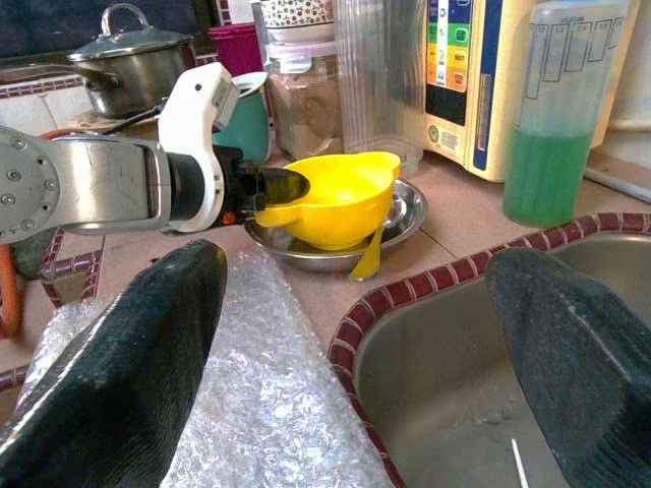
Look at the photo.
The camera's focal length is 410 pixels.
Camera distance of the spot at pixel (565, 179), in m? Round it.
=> It's 0.33 m away.
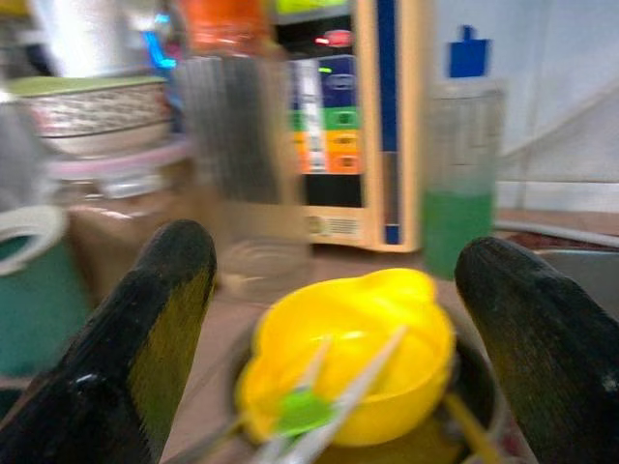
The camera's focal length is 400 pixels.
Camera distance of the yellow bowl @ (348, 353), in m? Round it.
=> It's 0.25 m away.
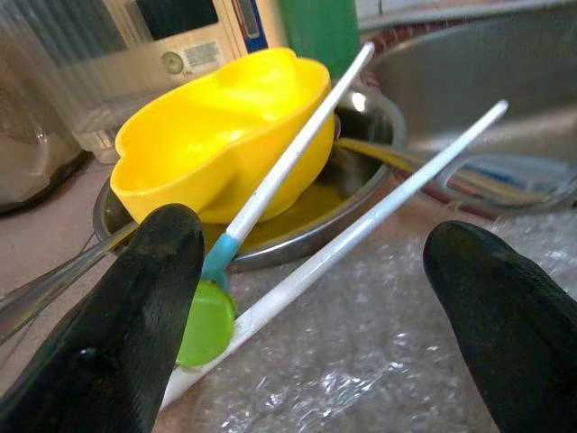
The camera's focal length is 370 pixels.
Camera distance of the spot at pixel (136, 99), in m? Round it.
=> It's 0.28 m away.
